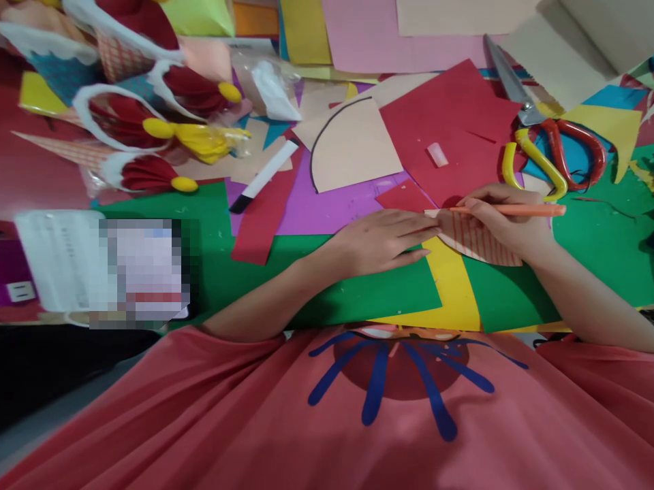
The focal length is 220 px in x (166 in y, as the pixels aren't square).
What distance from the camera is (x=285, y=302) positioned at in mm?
250

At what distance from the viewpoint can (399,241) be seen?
200mm

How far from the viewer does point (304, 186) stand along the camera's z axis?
0.271 metres

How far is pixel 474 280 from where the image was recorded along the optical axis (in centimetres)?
22.6

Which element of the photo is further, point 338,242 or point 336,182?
point 336,182

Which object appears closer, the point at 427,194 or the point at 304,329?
the point at 427,194

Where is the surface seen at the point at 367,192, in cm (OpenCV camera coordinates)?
(4.7, -8.1, 24.9)

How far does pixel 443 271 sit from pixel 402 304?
0.245 ft

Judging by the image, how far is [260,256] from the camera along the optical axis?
301 mm

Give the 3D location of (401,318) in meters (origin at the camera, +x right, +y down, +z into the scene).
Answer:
(0.095, 0.128, 0.266)

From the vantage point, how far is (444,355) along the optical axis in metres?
0.186

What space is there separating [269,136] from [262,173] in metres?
0.056

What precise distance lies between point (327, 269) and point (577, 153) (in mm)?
321

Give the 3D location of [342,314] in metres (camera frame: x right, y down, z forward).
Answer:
(0.022, 0.120, 0.288)

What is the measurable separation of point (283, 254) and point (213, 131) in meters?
0.176

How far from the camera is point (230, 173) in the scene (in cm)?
29.6

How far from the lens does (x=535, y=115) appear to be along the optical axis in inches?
6.73

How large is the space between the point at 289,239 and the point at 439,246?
0.180m

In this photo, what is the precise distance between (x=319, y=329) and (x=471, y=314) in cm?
19.9

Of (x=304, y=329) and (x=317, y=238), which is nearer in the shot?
(x=317, y=238)

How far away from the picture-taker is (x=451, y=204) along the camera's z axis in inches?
8.55
